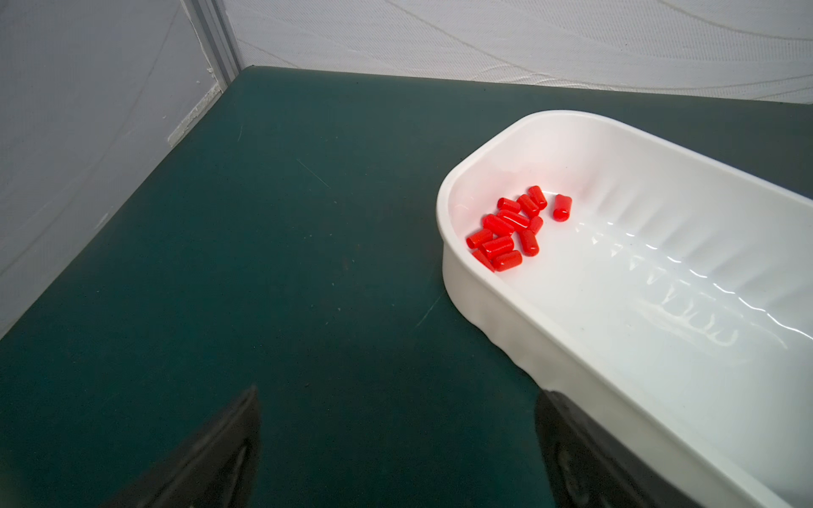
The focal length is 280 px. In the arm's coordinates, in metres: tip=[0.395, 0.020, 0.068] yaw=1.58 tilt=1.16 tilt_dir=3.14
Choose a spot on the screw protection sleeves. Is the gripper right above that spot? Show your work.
Screw protection sleeves: pixel (510, 228)
Going straight down, the gripper lands at: (401, 437)
Offset right in the image ≈ 0.082 m
Offset up in the image ≈ 0.123 m
Image right, in the arm's axes = (cos(yaw), sin(yaw)) = (cos(1.58), sin(1.58)) = (-0.009, 1.000)
Image up, in the arm's axes = (-sin(yaw), cos(yaw)) = (-1.000, -0.009)
Move = offset right · image right + offset up · image up = 0.082 · (-0.009, 1.000) + 0.123 · (-1.000, -0.009) = (-0.124, 0.081) m
Target = tip + move = (0.395, 0.020) + (-0.124, 0.081) = (0.271, 0.101) m
Length of the move = √((-0.124)² + 0.081²) = 0.148 m
Lined up (within 0.02 m)? 0.148 ≥ 0.02, so no
